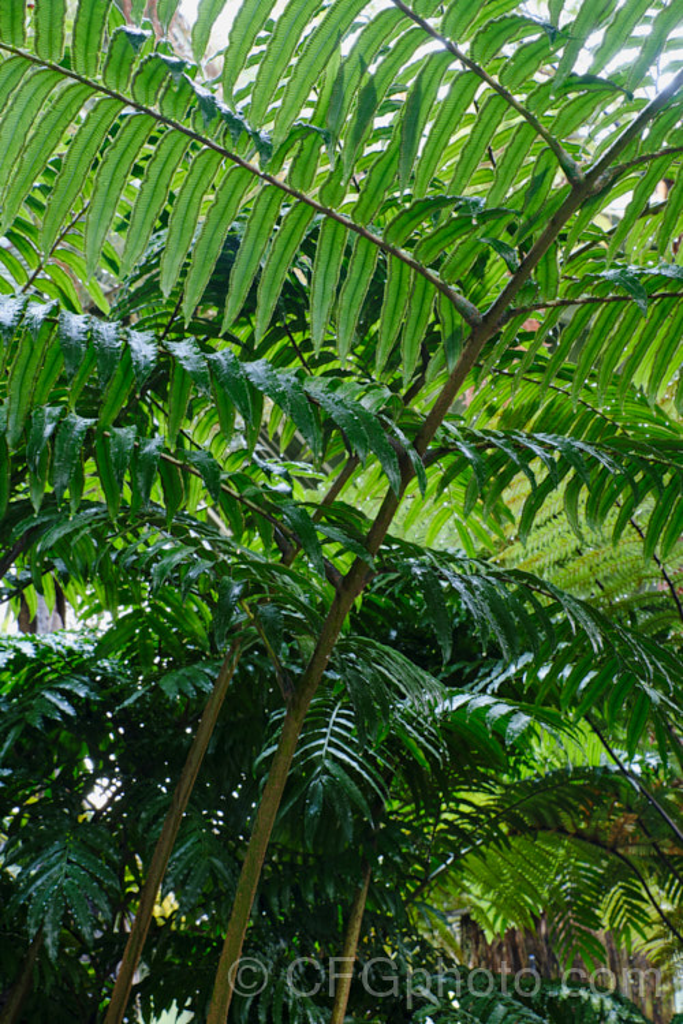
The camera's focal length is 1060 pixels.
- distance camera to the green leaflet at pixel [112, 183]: 77 cm
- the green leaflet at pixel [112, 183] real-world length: 12 cm
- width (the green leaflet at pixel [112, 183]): 2 cm
